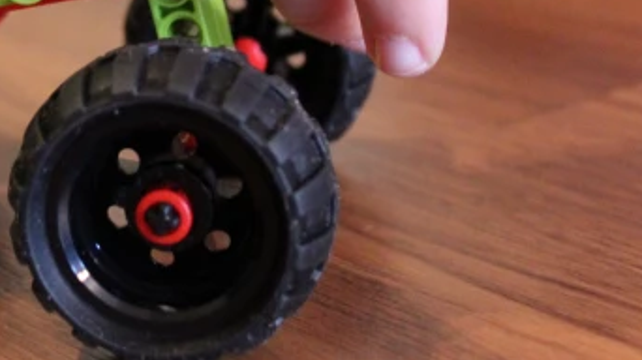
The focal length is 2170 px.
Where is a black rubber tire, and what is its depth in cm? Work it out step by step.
Location: (263, 175)
Opposite edges: (15, 164), (331, 239)
Size in pixels = sqrt((331 - 15)^2 + (239 - 164)^2) = 325 px
Real size: about 4.0 cm
Depth = focal length * real size / size in pixels = 2170 * 4.0 / 325 = 26.7 cm
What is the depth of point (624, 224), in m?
0.302
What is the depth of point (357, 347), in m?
0.276
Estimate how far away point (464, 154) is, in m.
0.331
